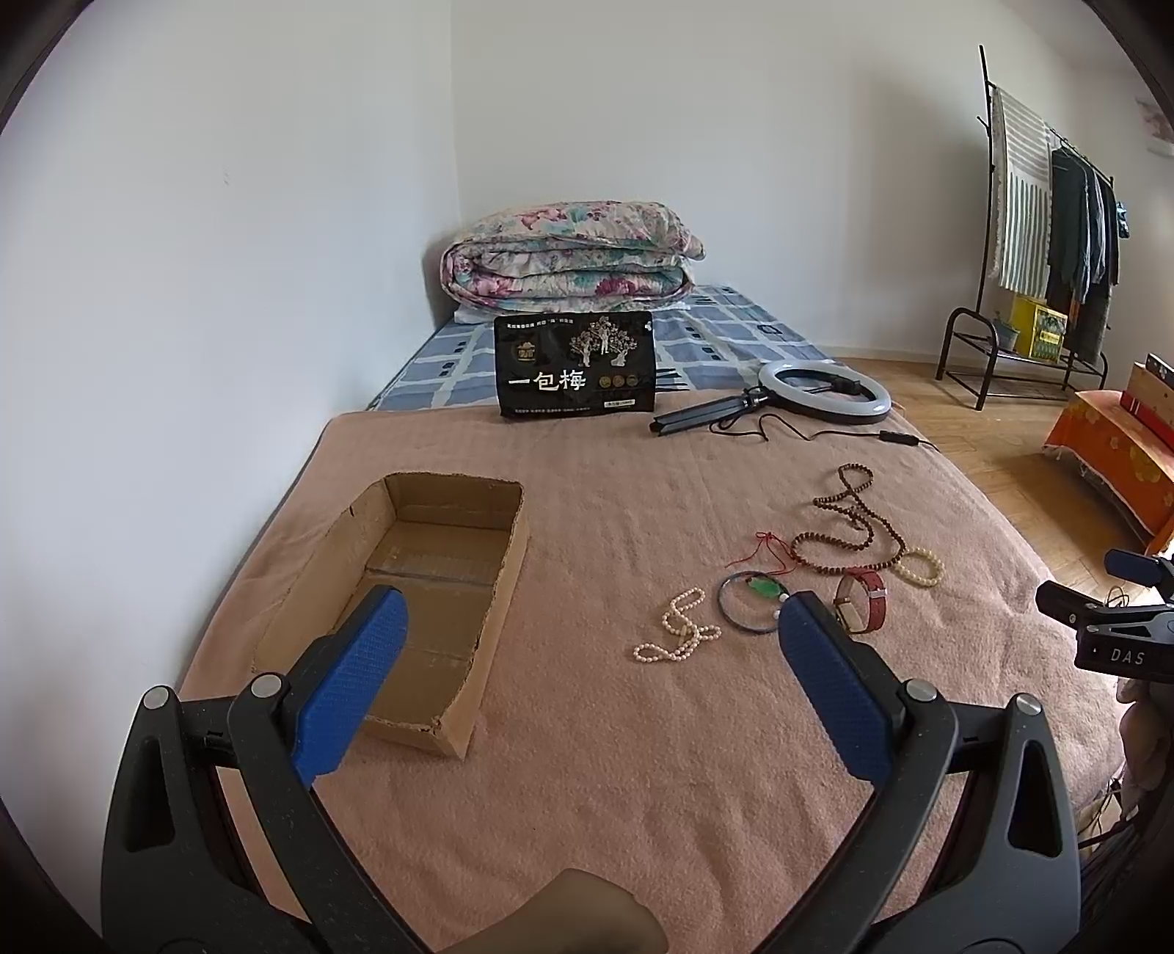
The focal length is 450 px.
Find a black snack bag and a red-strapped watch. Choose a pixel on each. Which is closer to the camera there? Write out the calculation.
Black snack bag: pixel (593, 362), depth ≈ 65.6 cm
Red-strapped watch: pixel (853, 574), depth ≈ 32.6 cm
Comparison: 32.6 < 65.6
Answer: red-strapped watch
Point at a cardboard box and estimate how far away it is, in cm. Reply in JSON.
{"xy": [446, 538], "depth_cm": 44.6}
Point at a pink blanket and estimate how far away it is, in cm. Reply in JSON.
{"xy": [695, 783], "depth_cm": 23.9}
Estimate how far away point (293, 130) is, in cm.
44.8
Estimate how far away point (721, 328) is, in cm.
113.7
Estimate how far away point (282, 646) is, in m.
0.281
